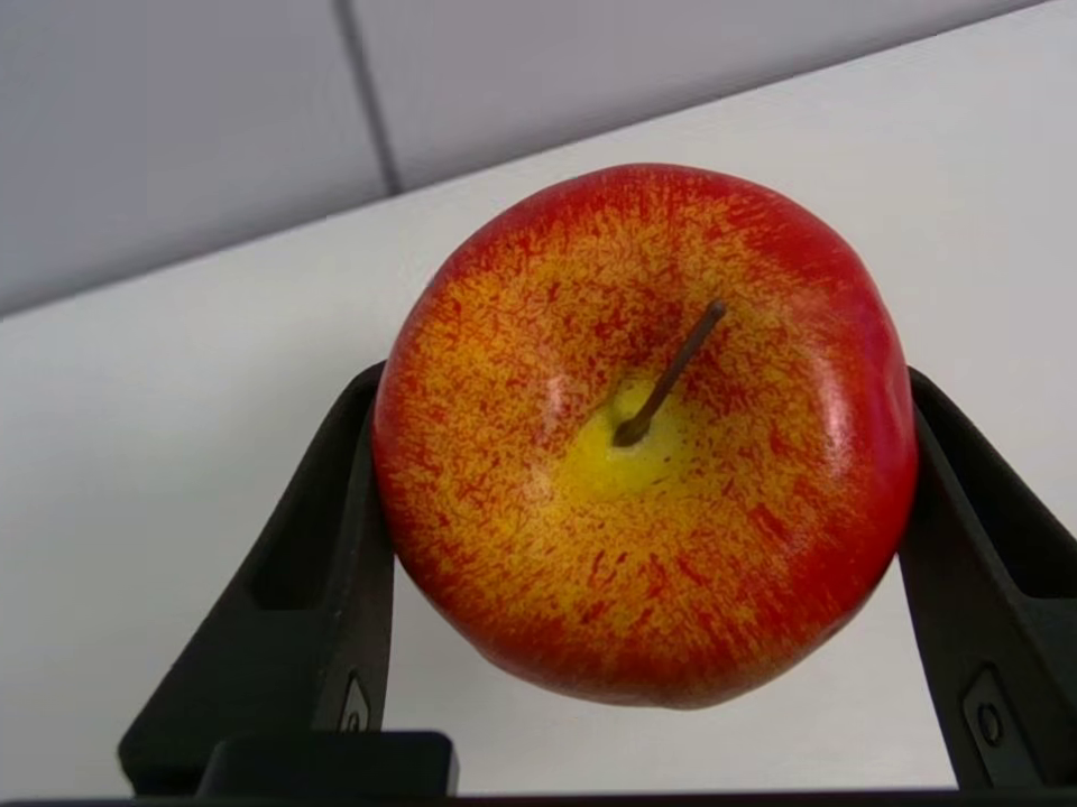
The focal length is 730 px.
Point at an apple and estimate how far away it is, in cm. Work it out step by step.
Position in the image: (650, 567)
Edge pixels: (579, 178), (711, 703)
Span in the image = √((711 - 579)² + (703 - 178)²) = 541 px
True span ≈ 6.6 cm
Depth = focal length · true span / span in the image = 730 · 6.6 / 541 = 8.9 cm
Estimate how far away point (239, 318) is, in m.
0.259
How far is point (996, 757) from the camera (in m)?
0.076
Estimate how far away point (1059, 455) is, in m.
0.257
